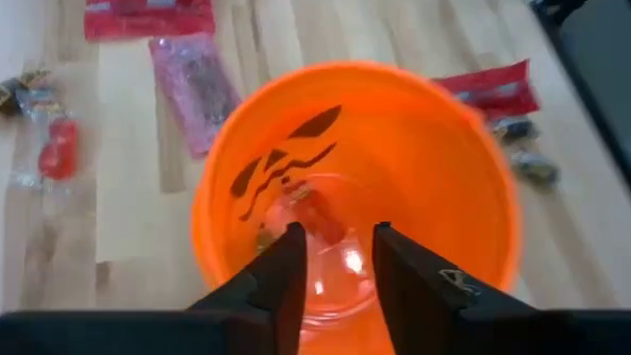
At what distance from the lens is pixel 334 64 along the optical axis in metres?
0.18

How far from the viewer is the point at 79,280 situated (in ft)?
0.74

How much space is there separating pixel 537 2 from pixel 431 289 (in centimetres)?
46.3

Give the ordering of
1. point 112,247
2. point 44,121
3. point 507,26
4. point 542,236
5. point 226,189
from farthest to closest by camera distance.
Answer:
1. point 507,26
2. point 542,236
3. point 44,121
4. point 112,247
5. point 226,189

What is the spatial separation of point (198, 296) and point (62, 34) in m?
0.25

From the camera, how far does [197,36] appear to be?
31.0cm

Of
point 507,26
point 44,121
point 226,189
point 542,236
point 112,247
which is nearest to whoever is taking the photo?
point 226,189

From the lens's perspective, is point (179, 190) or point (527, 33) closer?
point (179, 190)

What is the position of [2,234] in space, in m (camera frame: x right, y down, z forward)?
(-0.212, 0.039, 0.227)

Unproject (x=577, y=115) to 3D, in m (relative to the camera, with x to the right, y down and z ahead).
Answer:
(0.260, -0.062, 0.344)

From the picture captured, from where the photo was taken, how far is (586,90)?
14.11 inches

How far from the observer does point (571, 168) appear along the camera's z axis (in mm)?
319

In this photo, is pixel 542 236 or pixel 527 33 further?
pixel 527 33

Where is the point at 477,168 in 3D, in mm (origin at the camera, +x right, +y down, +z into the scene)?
(87, -5, 186)

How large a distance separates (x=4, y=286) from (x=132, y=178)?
10.2cm

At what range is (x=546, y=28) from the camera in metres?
0.39

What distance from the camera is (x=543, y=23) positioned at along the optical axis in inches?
15.26

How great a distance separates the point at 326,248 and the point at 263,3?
9.67 inches

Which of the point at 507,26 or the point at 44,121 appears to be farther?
the point at 507,26

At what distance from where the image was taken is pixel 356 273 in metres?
0.25

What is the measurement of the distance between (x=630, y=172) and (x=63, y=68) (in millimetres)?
515

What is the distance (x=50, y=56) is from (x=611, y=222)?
1.645 ft

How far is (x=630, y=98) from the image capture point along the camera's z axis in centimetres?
36.2
